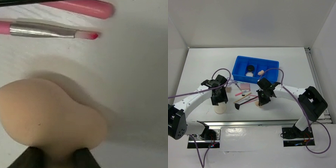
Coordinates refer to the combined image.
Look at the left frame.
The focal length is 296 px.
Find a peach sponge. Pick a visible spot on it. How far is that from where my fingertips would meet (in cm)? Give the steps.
Where the fingertips would meet: at (58, 149), depth ≈ 14.9 cm
Peach sponge: at (49, 119), depth ≈ 12.5 cm
Forward = object depth − fingertip depth = 12.5 − 14.9 = -2.4 cm
Right of the fingertips ≈ -0.3 cm
Down from the fingertips ≈ -1.5 cm
Total distance = √(forward² + right² + down²) = √((-2.4)² + (-0.3)² + (-1.5)²) = 2.8 cm
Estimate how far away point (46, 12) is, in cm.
12.2
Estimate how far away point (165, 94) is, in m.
0.127
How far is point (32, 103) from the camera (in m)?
0.125
